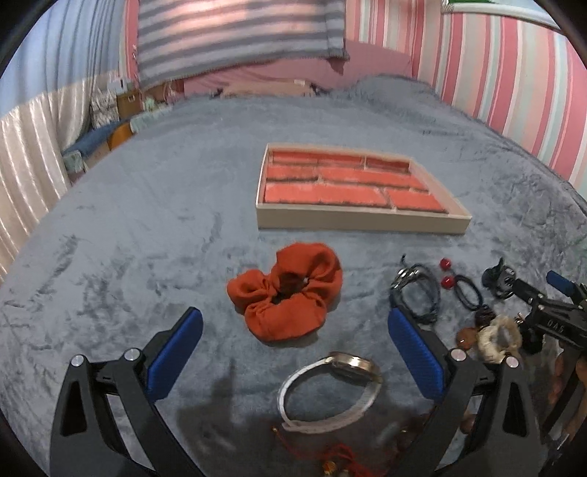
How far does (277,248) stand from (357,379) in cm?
16.3

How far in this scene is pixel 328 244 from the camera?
264 mm

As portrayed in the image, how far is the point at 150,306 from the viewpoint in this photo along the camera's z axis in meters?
0.187

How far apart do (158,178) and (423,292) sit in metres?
0.487

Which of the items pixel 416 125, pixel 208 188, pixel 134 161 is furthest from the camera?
pixel 416 125

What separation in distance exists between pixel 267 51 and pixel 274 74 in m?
0.214

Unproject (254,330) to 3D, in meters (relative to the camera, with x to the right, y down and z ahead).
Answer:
(-0.032, 0.072, 0.169)

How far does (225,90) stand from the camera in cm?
135.8

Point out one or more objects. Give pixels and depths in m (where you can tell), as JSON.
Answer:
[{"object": "tray", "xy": [361, 222], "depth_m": 0.275}, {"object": "watch", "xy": [330, 389], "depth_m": 0.147}, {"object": "red cord charm", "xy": [339, 460]}, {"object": "orange scrunchie", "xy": [288, 293]}]

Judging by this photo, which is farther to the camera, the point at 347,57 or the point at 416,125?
the point at 347,57

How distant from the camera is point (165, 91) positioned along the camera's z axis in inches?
55.03

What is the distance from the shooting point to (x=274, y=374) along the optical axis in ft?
0.509

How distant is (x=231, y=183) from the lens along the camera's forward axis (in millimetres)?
369

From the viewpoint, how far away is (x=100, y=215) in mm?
292

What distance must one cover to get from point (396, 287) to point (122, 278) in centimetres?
30.3

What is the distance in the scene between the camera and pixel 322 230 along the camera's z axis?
0.282 m

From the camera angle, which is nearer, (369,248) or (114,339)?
(114,339)

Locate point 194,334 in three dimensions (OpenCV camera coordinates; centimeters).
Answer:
(-5.0, 4.7, 9.9)
